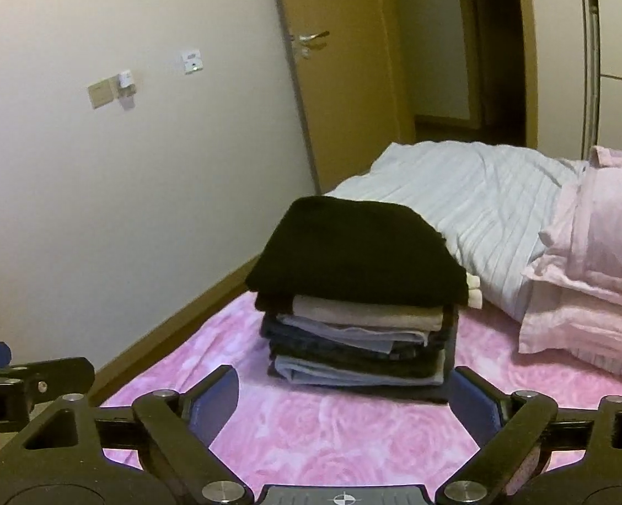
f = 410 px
Operator: Which one's further back, the folded black garment @ (356,251) or the spot at (216,52)?
A: the folded black garment @ (356,251)
B: the spot at (216,52)
Robot: B: the spot at (216,52)
Operator: Depth check: is the striped pale-blue pillow @ (477,202) in front of the spot at (94,242) from the camera's point of view?
A: Yes
B: No
Robot: A: Yes
Operator: How long would a straight line from the pink floral bedspread @ (345,439) to the open wooden door @ (339,36) be?
A: 2.4 ft
B: 5.9 ft
C: 3.8 ft
Robot: B: 5.9 ft
Operator: Would you say the open wooden door @ (339,36) lies more than 10 ft from where the camera is?
A: Yes
B: No
Robot: B: No
Operator: Which is nearer to us in this shot, the spot at (566,7) or the pink floral bedspread @ (345,439)?
A: the spot at (566,7)
B: the pink floral bedspread @ (345,439)
Robot: B: the pink floral bedspread @ (345,439)
Operator: what depth is the spot at (188,150) at
A: 1.1 ft
B: 0.5 ft
C: 5.0 ft
D: 2.4 ft
Robot: C: 5.0 ft
Operator: Report the depth value at the spot at (58,211).
A: 2.2 ft
B: 3.9 ft
Robot: B: 3.9 ft
Operator: How far apart are the striped pale-blue pillow @ (477,202) and the folded black garment @ (356,251) in real space, point to point?
A: 1.4 ft
B: 2.6 ft
Robot: A: 1.4 ft
